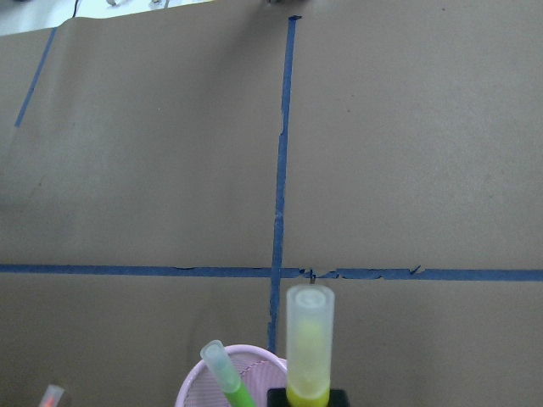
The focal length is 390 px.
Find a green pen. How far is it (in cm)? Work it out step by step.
Location: (214, 354)
Opposite edges: (217, 382), (236, 372)
Span in pixels = √((236 − 217)² + (382 − 372)²) = 21 px
Physical span ≈ 1.4 cm
Depth = focal length × physical span ÷ span in pixels = 390 × 1.4 ÷ 21 = 26.0 cm
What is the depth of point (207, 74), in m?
0.518
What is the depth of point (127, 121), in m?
0.518
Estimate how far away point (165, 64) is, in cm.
54.6
